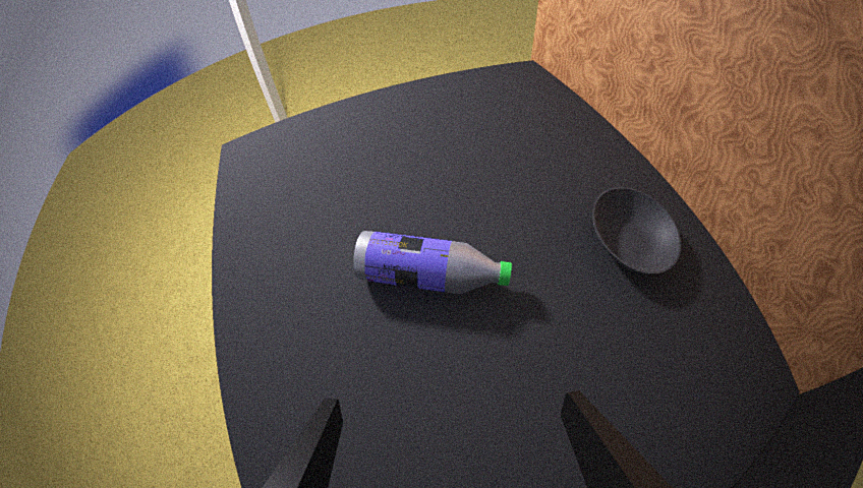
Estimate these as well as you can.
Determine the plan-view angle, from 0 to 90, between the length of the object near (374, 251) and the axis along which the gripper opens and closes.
About 11 deg.
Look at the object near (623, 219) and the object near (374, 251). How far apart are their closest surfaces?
About 140 millimeters.
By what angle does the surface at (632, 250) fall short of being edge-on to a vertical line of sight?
About 90 deg.
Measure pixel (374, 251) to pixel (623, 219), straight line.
About 404 millimeters.
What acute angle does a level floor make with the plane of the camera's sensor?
About 33 deg.
